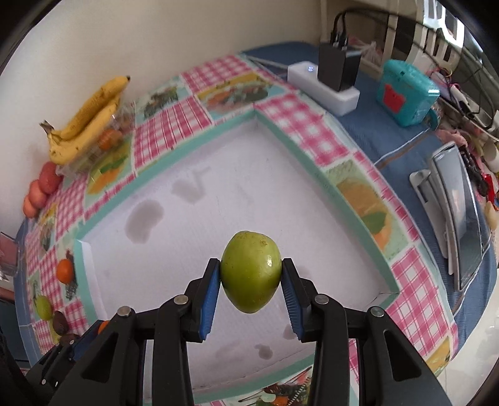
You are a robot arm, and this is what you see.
Select farther or closer: relative to the camera, which way must the green fruit seen at x=250, y=265 move to reach the power strip seen at x=302, y=73?
a) farther
b) closer
a
Fingers open to 0.84 in. Is the green fruit seen at x=250, y=265 narrow enough for them?
a) No
b) Yes
a
Measured from the power strip seen at x=302, y=73, is the green fruit seen at x=250, y=265 up or down in the camera frame?
a) down
b) up
a
